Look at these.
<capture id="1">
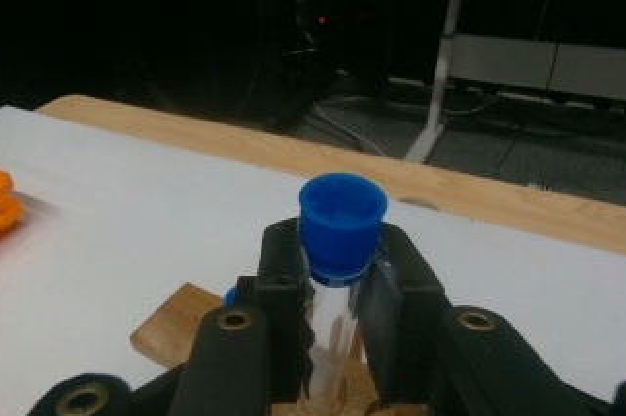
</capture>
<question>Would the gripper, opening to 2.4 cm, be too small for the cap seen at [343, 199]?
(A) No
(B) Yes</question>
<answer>(A)</answer>
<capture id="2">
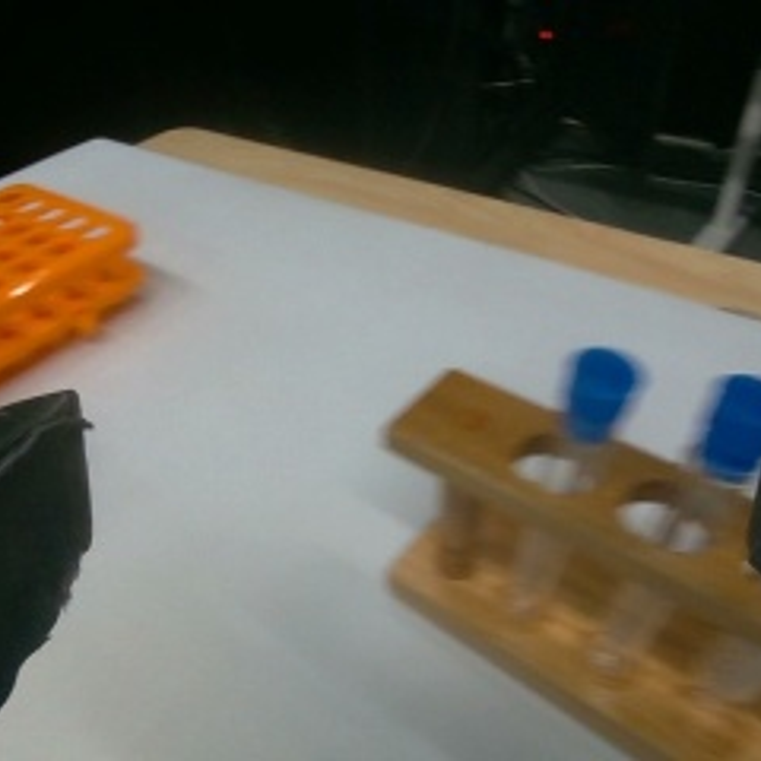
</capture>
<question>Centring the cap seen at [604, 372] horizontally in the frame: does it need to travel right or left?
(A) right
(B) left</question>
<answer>(B)</answer>
